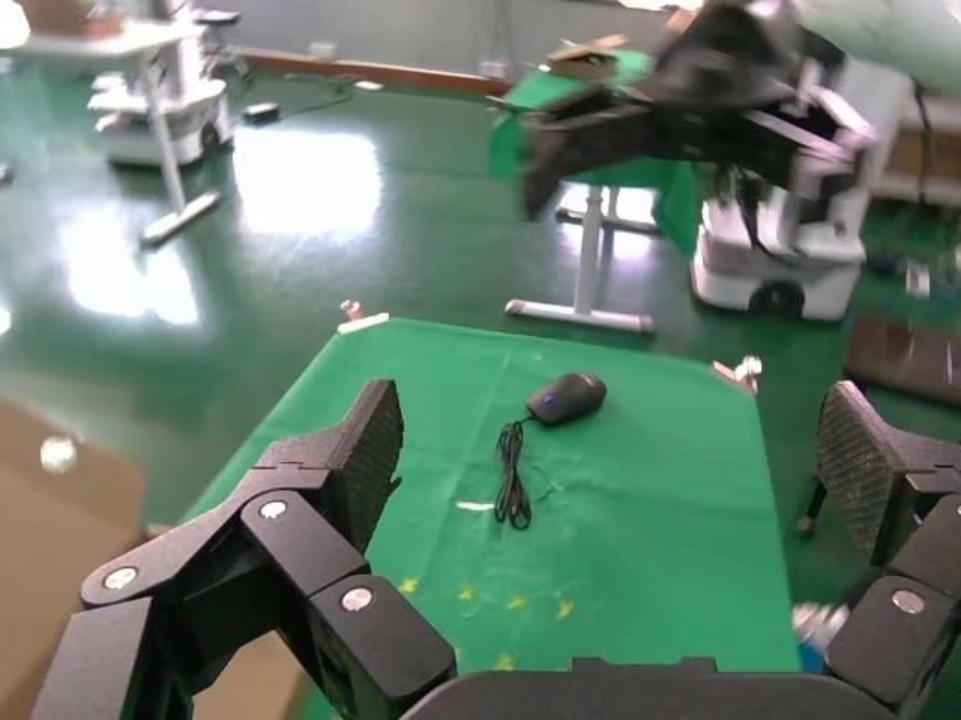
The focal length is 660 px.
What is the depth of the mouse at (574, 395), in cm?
67.8
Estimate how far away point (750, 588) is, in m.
0.52
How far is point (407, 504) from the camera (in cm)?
58.0
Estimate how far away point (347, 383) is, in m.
0.69
